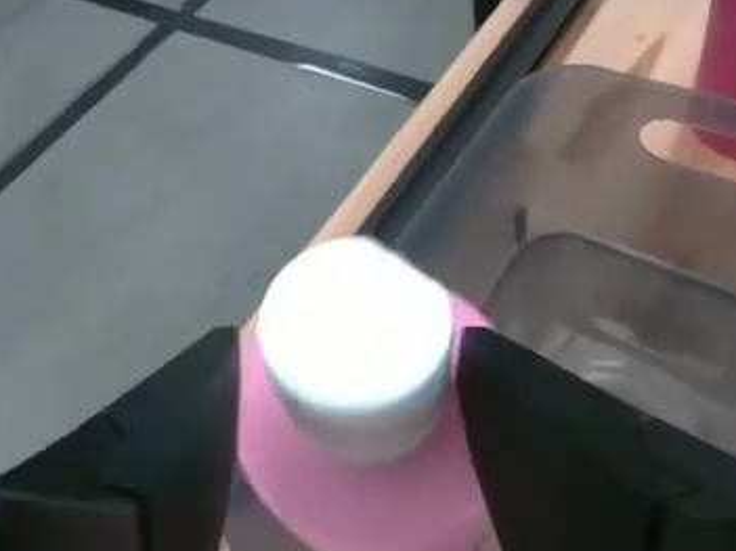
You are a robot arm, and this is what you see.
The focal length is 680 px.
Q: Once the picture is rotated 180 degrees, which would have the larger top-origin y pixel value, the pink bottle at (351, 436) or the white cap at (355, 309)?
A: the white cap
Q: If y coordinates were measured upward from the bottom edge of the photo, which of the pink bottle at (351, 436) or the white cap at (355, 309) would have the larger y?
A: the white cap
